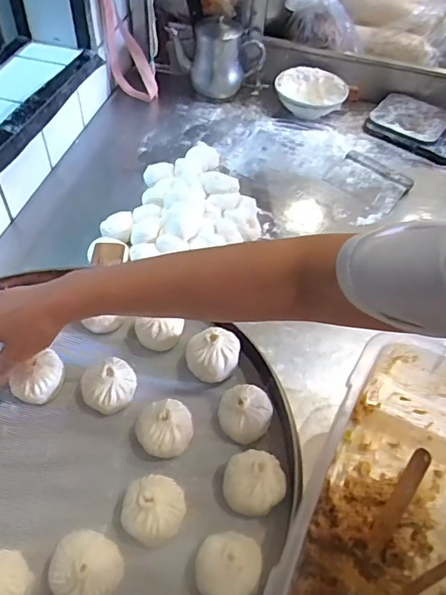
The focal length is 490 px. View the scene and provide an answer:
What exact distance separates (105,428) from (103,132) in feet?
2.22

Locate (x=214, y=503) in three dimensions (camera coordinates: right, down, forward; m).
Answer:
(-0.009, 0.213, 0.506)

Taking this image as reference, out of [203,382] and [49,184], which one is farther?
[49,184]

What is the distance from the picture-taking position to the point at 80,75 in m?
0.93

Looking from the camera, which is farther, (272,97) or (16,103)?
(272,97)

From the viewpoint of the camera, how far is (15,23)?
1.01m

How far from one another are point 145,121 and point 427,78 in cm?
62.9

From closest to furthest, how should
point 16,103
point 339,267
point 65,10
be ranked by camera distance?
1. point 339,267
2. point 16,103
3. point 65,10

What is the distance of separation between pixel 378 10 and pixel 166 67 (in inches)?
21.19

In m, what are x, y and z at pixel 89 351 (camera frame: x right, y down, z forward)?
(-0.165, 0.067, 0.602)

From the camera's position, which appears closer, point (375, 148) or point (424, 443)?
point (424, 443)

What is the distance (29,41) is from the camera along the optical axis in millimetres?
986

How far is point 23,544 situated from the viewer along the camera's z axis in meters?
0.47

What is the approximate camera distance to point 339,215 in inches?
35.32

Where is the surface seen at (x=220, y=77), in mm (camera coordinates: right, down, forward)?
(-6, -477, 1058)

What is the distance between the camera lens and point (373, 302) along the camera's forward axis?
0.35 metres

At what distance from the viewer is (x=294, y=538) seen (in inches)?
16.86

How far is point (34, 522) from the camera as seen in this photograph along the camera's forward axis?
48.2 cm

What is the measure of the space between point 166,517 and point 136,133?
79.9 centimetres

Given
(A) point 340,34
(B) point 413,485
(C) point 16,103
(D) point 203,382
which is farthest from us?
(A) point 340,34

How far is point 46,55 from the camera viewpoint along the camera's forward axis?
0.97 metres

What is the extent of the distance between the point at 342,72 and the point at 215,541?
1.02 meters

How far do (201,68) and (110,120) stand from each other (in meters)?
0.22
